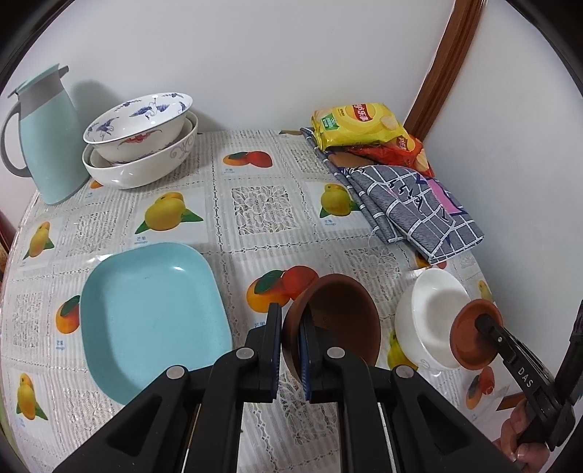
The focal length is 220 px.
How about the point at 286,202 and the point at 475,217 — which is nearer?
the point at 286,202

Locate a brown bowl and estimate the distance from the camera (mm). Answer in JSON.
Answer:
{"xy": [338, 320], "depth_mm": 135}

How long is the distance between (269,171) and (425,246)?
0.849ft

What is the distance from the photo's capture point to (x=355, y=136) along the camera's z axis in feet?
1.195

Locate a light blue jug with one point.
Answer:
(43, 135)

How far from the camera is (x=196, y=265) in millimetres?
195

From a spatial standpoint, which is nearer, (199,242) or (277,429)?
(277,429)

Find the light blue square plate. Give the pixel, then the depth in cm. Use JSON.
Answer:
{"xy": [153, 320], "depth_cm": 18.0}

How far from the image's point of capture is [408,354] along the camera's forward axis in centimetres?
19.4

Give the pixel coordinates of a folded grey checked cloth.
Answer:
(411,207)

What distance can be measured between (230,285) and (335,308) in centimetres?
13.0

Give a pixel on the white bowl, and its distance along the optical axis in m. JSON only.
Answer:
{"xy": [433, 320], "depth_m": 0.252}

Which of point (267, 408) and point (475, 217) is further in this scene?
point (475, 217)

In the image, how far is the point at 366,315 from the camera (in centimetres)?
12.8

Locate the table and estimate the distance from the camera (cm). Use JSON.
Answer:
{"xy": [255, 210], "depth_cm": 29.2}

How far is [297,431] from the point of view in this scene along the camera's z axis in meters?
0.160

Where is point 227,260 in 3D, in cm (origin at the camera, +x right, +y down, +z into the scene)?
(-6.7, 0.8, 24.4)

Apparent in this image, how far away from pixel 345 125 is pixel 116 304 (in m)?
0.446

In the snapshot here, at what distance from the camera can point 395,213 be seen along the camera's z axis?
0.279 m

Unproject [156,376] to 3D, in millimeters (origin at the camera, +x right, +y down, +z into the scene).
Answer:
(-118, 111, 154)

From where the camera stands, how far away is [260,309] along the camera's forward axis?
0.221 metres

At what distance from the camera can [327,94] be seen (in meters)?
0.410

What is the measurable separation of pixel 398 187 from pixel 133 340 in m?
0.423
